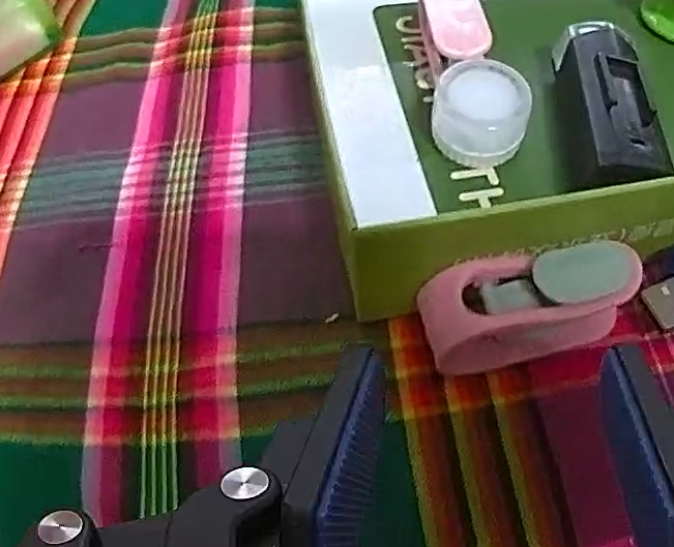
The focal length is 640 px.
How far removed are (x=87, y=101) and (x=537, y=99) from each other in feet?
0.519

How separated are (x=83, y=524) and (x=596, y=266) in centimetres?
11.4

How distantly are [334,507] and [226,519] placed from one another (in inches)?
0.61

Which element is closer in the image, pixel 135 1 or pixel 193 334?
pixel 193 334

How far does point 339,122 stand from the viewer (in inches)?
7.60

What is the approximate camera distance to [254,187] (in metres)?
0.183

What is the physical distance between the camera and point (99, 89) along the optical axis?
0.708 feet

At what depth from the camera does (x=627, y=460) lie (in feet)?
0.306

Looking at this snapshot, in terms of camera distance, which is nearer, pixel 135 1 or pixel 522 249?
pixel 522 249

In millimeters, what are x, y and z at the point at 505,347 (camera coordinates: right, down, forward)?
(37, 17, 137)

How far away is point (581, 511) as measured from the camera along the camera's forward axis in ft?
0.407

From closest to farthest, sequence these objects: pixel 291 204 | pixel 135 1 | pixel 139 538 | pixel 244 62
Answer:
pixel 139 538, pixel 291 204, pixel 244 62, pixel 135 1

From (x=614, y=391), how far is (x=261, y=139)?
0.435ft

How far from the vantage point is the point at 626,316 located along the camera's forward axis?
14.8 centimetres

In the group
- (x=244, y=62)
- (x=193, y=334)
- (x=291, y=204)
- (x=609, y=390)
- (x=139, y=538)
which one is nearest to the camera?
(x=139, y=538)

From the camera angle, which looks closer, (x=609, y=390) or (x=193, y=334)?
(x=609, y=390)

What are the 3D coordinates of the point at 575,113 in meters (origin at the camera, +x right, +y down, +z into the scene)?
(0.069, -0.047, 0.172)

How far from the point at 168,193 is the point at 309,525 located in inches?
5.02

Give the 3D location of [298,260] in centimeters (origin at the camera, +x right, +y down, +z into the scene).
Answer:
(-1.0, -0.3, 16.6)

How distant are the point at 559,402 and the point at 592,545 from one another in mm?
35

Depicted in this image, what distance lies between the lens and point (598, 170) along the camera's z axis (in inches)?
5.95

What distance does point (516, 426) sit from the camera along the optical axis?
13.7 cm

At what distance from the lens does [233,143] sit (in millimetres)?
195
